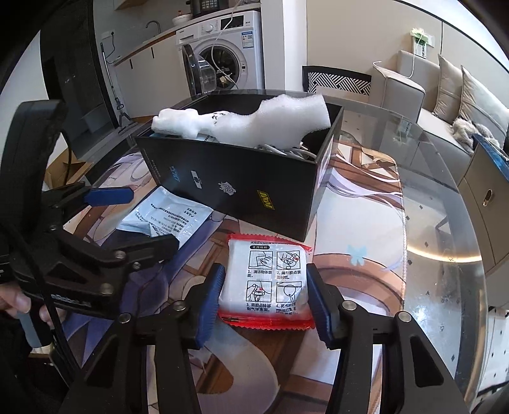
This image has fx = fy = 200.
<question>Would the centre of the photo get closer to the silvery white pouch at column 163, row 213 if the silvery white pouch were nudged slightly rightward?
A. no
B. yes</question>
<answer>B</answer>
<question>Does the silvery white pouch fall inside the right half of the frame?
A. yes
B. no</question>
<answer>B</answer>
